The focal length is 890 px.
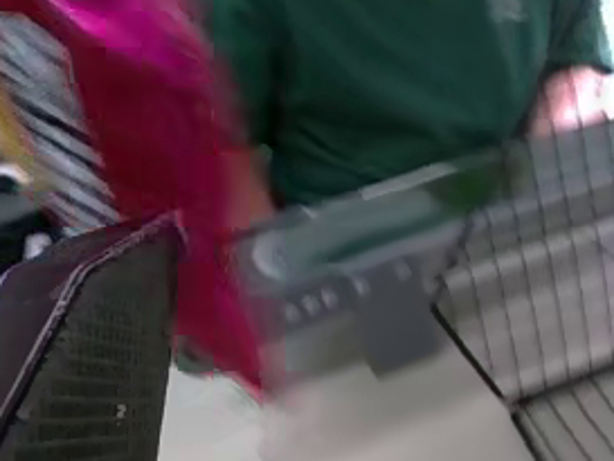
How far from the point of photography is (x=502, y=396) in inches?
18.08

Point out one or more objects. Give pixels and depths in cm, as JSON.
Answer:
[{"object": "green shirt", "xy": [396, 10], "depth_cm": 87.9}]

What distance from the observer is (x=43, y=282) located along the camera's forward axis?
0.252 ft

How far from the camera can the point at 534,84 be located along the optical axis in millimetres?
898

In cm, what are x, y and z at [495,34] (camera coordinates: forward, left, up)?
(88.2, -19.1, 19.9)

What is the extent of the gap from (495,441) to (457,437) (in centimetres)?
2.1

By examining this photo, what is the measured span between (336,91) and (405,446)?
51.0cm

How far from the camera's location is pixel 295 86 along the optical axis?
901mm

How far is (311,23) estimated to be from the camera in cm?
88.4

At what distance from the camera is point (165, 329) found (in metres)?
0.095

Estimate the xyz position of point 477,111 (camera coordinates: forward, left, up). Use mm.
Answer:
(891, -174, 122)

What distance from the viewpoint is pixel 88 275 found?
0.078 meters

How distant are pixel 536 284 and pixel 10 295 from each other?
18.28 inches

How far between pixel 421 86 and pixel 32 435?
0.847 m

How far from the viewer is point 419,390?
490 millimetres
